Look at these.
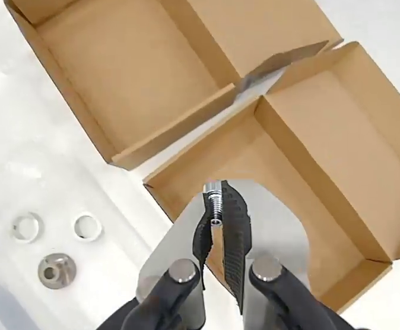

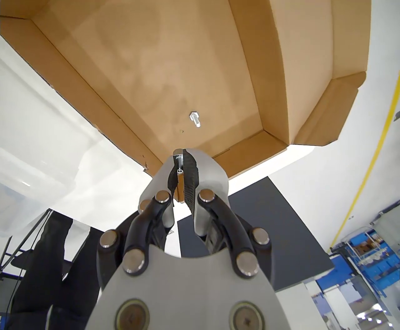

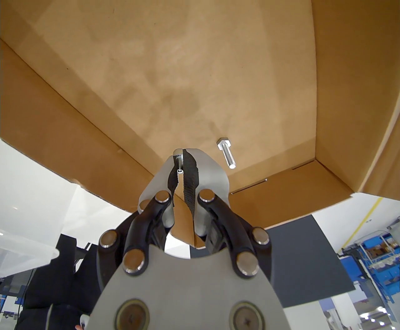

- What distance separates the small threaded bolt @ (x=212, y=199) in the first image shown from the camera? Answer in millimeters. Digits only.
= 127
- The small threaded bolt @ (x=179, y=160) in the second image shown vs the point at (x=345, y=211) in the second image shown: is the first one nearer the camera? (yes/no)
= yes
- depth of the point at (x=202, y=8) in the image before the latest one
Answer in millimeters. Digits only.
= 167
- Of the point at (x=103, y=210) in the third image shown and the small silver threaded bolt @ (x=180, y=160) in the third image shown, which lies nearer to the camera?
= small silver threaded bolt @ (x=180, y=160) in the third image shown
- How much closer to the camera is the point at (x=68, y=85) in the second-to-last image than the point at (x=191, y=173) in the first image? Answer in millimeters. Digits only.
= 319
